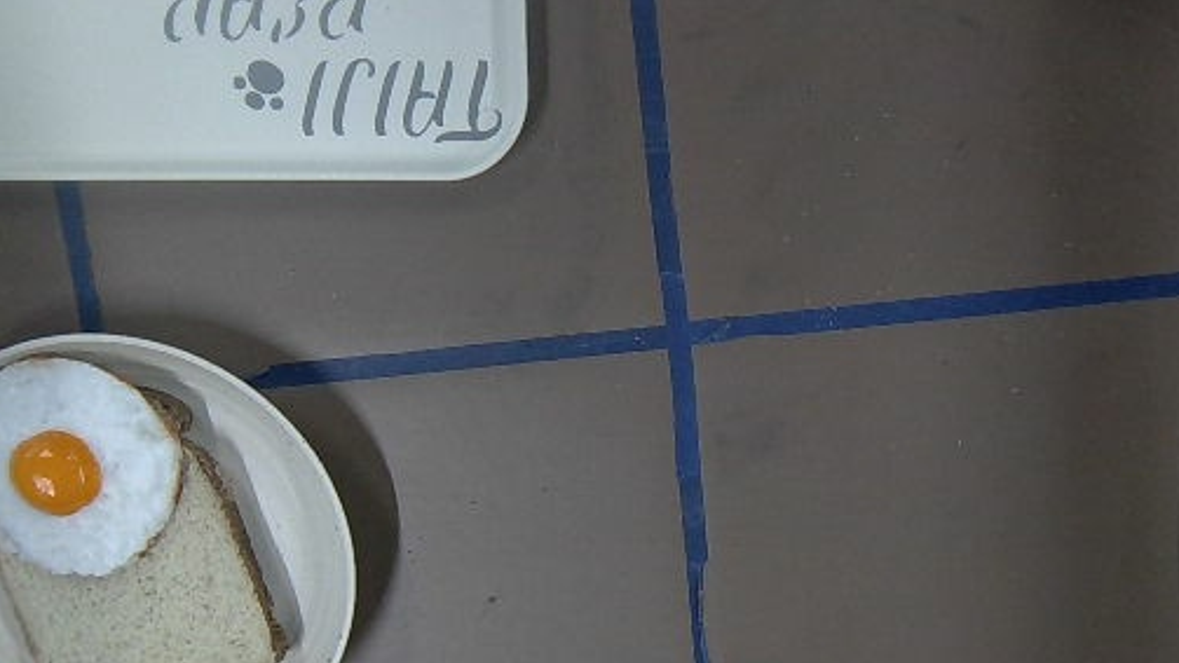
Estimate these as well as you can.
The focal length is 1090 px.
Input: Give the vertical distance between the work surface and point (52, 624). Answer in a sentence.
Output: Relative to the work surface, the height of point (52, 624) is 2.0 cm.
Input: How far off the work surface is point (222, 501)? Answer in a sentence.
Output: Point (222, 501) is 1.8 cm above the work surface.
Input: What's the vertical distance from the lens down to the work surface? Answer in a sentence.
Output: The lens's height over the work surface is 46.1 cm.
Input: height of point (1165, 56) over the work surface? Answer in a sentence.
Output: Measured up from the work surface, point (1165, 56) is at 0.0 cm.
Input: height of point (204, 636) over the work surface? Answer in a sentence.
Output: Relative to the work surface, the height of point (204, 636) is 2.1 cm.
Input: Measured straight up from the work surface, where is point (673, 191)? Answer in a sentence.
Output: Relative to the work surface, the height of point (673, 191) is 0.0 cm.
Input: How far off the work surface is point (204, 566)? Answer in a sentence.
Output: Relative to the work surface, the height of point (204, 566) is 2.0 cm.
